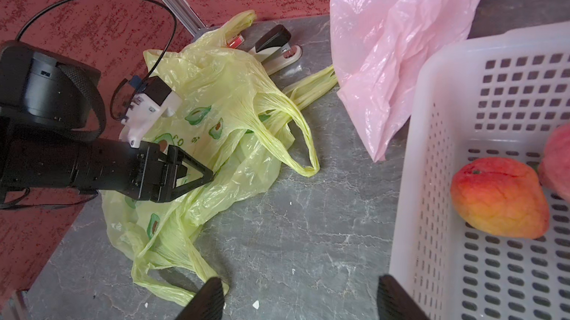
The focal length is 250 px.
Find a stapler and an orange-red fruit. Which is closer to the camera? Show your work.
Stapler: at (275, 49), depth ≈ 45.5 cm
Orange-red fruit: at (499, 198), depth ≈ 19.0 cm
Comparison: 19.0 < 45.5
Answer: orange-red fruit
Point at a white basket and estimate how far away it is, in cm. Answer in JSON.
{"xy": [444, 148], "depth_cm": 24.3}
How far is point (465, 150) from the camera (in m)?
0.272
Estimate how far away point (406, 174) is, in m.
0.190
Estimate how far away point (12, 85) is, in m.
0.206
